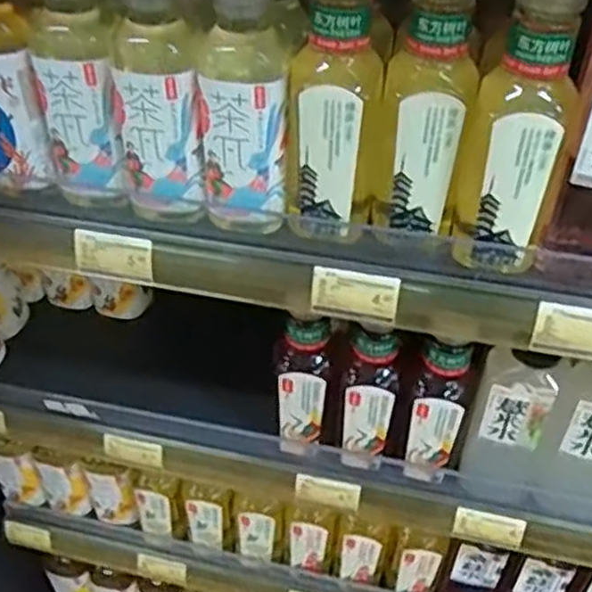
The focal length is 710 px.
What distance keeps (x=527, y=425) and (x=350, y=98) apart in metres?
0.329

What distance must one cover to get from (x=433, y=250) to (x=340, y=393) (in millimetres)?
194

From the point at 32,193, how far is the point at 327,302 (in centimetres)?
27.4

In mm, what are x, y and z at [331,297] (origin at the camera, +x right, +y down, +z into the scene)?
(27, 1, 547)

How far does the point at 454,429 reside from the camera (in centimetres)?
64.9

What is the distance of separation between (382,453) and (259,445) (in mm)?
126

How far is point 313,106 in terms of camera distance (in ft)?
1.555

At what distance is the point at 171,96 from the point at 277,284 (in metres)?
0.175

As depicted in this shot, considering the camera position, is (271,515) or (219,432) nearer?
(219,432)

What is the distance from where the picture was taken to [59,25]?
19.88 inches

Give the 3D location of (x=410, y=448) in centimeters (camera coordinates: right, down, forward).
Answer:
(10.9, 14.6, 67.9)

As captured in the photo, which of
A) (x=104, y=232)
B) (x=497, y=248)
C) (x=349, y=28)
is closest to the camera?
(x=349, y=28)

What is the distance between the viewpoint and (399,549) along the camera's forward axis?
83.7 cm

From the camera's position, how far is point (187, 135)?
514 mm

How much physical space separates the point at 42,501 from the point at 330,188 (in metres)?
0.692

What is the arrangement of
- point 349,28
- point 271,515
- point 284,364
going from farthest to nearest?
1. point 271,515
2. point 284,364
3. point 349,28

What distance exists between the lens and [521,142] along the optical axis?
1.482 ft

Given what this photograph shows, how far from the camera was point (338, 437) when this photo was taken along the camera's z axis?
700 millimetres

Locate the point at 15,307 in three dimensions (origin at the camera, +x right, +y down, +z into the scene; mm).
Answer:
(-331, 13, 839)

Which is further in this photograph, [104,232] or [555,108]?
[104,232]

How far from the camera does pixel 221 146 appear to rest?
1.669 feet

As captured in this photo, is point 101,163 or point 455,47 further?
point 101,163

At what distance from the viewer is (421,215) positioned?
52.4 centimetres
